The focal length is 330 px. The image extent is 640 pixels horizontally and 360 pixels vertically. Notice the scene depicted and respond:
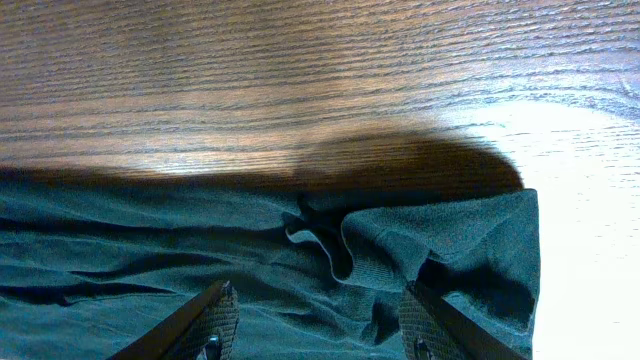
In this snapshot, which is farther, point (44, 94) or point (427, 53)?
point (44, 94)

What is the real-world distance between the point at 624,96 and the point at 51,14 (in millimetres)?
224

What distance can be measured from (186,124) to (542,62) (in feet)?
0.475

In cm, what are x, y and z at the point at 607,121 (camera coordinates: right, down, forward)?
(10.9, -2.1, 12.0)

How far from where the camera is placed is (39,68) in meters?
0.146

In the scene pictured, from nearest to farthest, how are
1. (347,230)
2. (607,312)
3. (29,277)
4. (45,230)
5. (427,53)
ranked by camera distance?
(427,53) → (347,230) → (607,312) → (45,230) → (29,277)

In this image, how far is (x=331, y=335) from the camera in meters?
0.175

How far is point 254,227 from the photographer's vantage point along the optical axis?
0.531ft

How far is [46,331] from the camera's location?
245 millimetres

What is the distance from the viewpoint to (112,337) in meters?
0.239

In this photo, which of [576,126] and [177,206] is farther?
[177,206]

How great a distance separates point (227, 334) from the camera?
9.3 cm

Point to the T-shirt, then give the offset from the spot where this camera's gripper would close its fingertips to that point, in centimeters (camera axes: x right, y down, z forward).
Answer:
[150,240], offset (-9.0, -0.2, 7.9)

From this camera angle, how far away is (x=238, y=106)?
0.459 ft

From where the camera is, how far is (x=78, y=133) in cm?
16.0

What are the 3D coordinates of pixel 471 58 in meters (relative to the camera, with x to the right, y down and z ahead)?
(0.056, -0.044, 0.117)

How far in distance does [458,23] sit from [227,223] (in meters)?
0.132

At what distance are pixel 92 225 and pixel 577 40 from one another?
239mm
